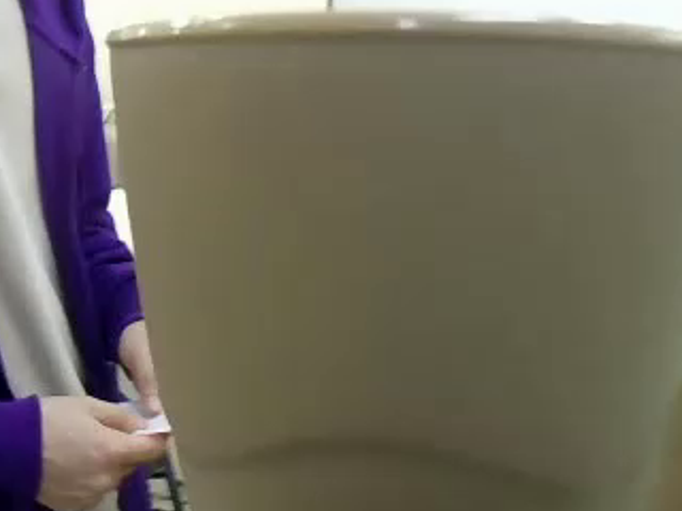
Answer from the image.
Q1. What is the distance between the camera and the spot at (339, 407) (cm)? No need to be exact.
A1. 7 centimetres

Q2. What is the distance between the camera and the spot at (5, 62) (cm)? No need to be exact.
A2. 56 centimetres

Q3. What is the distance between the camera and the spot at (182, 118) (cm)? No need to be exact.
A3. 7 centimetres

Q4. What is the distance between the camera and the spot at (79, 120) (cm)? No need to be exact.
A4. 65 centimetres

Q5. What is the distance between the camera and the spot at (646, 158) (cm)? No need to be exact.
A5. 6 centimetres

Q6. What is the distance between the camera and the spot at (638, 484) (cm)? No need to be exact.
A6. 8 centimetres

